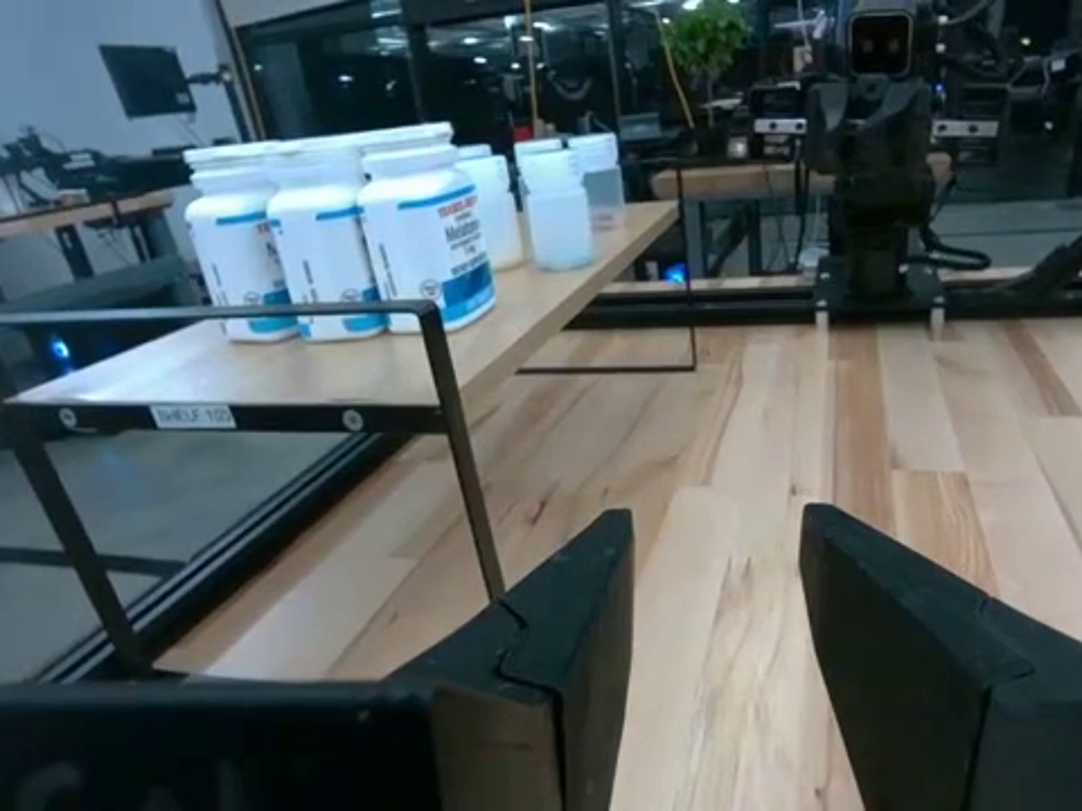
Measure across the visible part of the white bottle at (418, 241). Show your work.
Physical size ≈ 4.5 cm
Edge pixels: (370, 250), (481, 230)
Size in the image = √((481 - 370)² + (250 - 230)²) = 113 px
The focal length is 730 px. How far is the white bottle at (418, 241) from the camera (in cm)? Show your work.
Depth = focal length · physical size / size in the image = 730 · 4.5 / 113 = 29.1 cm
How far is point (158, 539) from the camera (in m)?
2.15
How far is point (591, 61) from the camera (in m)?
3.67
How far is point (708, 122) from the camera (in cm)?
221.1
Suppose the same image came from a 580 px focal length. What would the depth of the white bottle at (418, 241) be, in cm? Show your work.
Depth = focal length · physical size / size in the image = 580 · 4.5 / 113 = 23.1 cm
